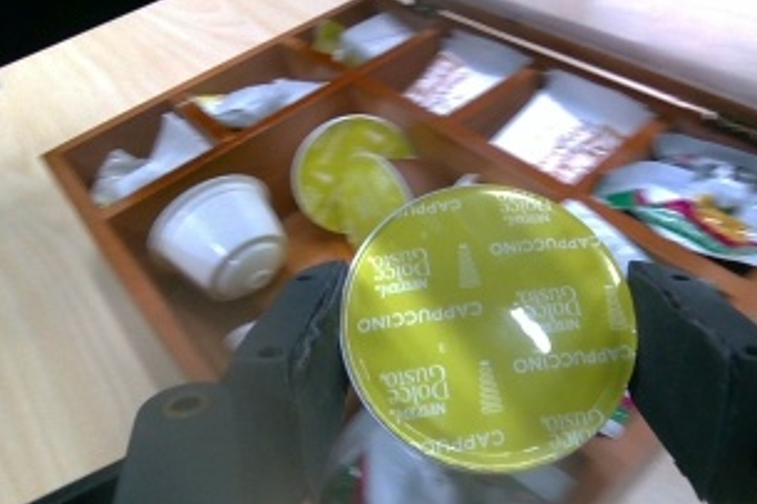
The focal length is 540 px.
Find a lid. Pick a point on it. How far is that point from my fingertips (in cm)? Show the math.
Where the fingertips would meet: pixel (483, 299), depth ≈ 11.2 cm
Lid: pixel (490, 338), depth ≈ 8.3 cm
Forward = object depth − fingertip depth = 8.3 − 11.2 = -2.9 cm
Right of the fingertips ≈ -0.1 cm
Down from the fingertips ≈ 0.4 cm
Straight-line distance = √(forward² + right² + down²) = √((-2.9)² + (-0.1)² + 0.4²) = 2.9 cm
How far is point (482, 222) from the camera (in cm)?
8.8
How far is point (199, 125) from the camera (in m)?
0.238
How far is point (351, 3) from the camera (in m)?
0.302
